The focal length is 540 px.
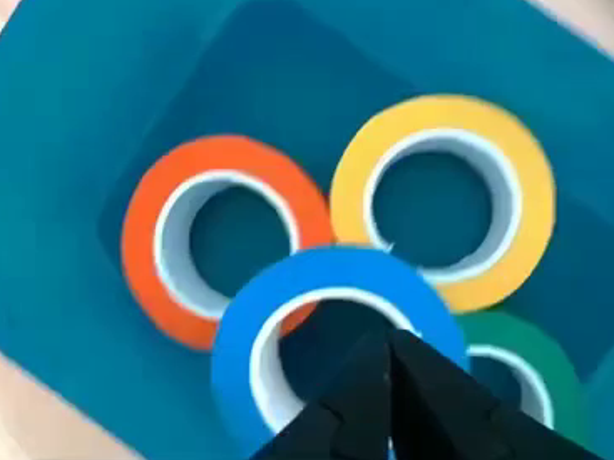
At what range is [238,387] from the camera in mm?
129

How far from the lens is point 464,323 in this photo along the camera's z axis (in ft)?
0.478

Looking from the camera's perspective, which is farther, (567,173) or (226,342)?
(567,173)

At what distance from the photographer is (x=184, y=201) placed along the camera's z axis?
0.161 metres

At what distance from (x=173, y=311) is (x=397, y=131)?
81 mm

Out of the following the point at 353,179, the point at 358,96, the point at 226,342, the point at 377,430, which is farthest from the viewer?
the point at 358,96

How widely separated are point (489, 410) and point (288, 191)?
95 millimetres

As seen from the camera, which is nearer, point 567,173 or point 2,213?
point 567,173

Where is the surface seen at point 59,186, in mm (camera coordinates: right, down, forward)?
(-84, -14, 188)

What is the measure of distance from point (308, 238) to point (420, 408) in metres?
0.080

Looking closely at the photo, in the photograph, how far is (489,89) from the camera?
0.171 metres

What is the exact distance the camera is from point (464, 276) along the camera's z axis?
0.146 m

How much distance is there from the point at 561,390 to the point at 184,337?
10.6cm

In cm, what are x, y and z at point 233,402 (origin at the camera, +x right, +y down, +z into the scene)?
(-1.8, 4.2, 12.9)

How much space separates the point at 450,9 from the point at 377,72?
1.20 inches

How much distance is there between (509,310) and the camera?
166 millimetres

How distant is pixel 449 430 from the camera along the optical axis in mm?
64

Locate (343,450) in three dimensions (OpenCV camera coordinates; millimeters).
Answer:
(4, 25, 59)

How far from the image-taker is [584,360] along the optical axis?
0.162 m

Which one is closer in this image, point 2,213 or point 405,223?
point 405,223

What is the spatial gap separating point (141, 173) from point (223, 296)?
0.050 metres

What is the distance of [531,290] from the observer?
16.6 cm

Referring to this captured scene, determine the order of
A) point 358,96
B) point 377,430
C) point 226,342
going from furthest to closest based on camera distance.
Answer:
point 358,96 > point 226,342 > point 377,430
